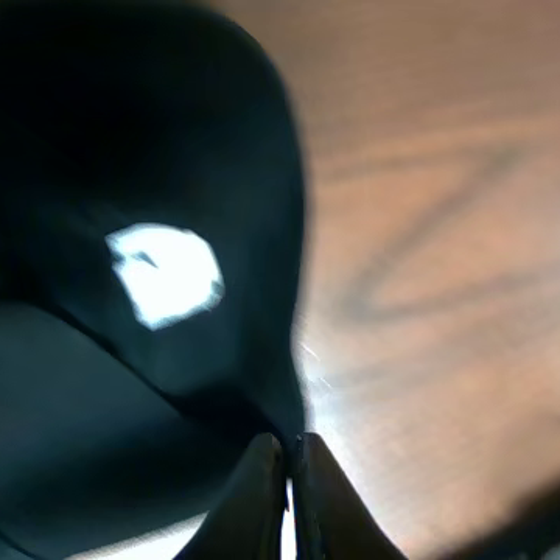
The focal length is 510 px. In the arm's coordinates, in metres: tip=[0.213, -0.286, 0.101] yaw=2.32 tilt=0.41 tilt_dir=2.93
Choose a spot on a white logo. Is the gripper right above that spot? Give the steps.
White logo: at (165, 265)
Where the gripper would land: (192, 313)
Gap right in the image ≈ -0.009 m
Gap up in the image ≈ 0.018 m
Image right, in the arm's axes = (cos(yaw), sin(yaw)) = (cos(2.32), sin(2.32)) = (-0.681, 0.732)
Image up, in the arm's axes = (-sin(yaw), cos(yaw)) = (-0.732, -0.681)
Move = gap right × image right + gap up × image up = -0.009 × (-0.681, 0.732) + 0.018 × (-0.732, -0.681) = (-0.007, -0.019) m
New position = tip + move = (0.213, -0.286) + (-0.007, -0.019) = (0.206, -0.305) m
Length of the move = √((-0.007)² + (-0.019)²) = 0.02025 m
Lined up (within 0.02 m)? 0.02025 ≥ 0.02, so no
